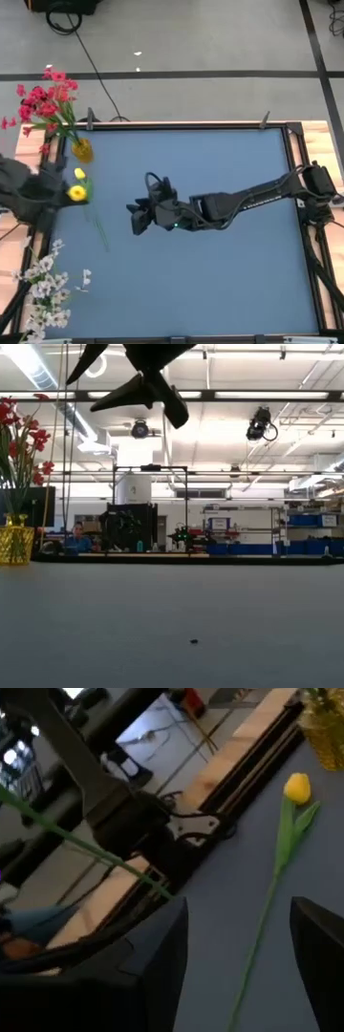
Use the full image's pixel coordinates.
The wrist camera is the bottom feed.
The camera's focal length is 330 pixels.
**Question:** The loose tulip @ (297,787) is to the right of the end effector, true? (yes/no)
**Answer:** yes

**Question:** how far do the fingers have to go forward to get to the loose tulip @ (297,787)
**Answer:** Something like 31.6 cm.

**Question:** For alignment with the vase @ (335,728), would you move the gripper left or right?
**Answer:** I'm going with right.

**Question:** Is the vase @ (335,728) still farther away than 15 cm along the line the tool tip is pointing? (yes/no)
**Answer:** yes

